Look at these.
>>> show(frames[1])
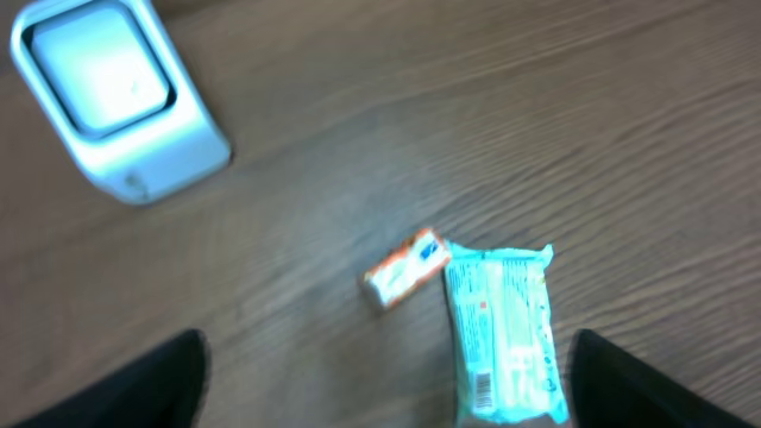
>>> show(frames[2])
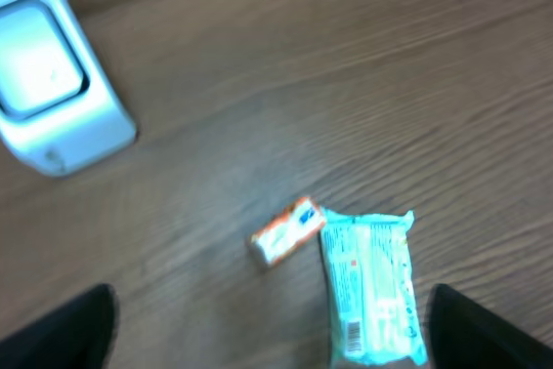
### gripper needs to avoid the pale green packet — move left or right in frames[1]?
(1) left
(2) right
1

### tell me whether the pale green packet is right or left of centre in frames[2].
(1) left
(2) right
2

